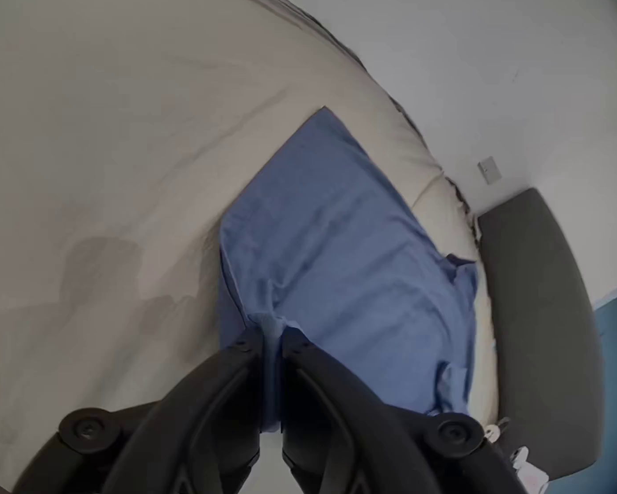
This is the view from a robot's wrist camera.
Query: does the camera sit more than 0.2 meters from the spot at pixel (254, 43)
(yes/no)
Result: Yes.
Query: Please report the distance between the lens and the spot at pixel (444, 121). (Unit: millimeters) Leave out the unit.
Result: 1094
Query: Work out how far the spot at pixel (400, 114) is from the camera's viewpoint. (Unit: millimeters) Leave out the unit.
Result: 1070
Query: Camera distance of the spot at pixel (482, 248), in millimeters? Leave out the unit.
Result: 1250
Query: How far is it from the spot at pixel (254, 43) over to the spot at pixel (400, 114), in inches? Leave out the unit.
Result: 36.5
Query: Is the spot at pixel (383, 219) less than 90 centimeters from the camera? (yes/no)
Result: Yes.
